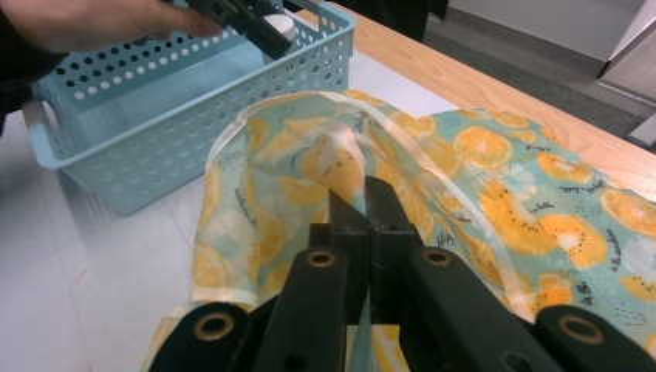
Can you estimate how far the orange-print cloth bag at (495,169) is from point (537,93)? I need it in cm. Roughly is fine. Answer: 131
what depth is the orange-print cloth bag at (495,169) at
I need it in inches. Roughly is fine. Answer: 12
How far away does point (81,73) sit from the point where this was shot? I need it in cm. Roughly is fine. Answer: 38
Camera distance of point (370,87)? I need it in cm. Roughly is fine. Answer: 40
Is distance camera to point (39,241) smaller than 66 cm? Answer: yep
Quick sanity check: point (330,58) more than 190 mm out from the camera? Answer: yep
